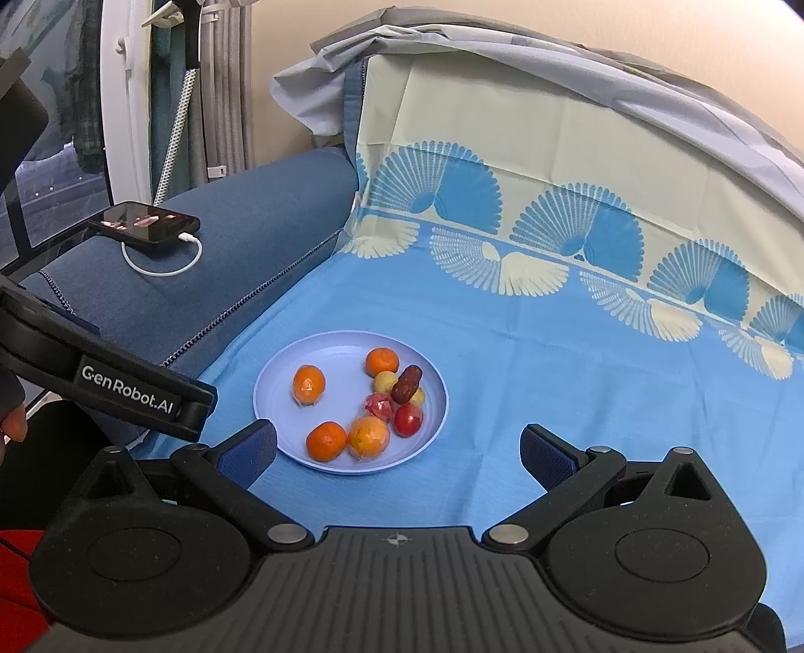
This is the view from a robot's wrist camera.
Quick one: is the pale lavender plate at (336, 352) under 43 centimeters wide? Yes
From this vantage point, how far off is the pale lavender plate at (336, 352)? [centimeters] 44.8 centimeters
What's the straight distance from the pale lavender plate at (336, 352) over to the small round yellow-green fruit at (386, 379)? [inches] 3.3 inches
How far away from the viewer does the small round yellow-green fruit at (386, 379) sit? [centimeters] 39.9 centimeters
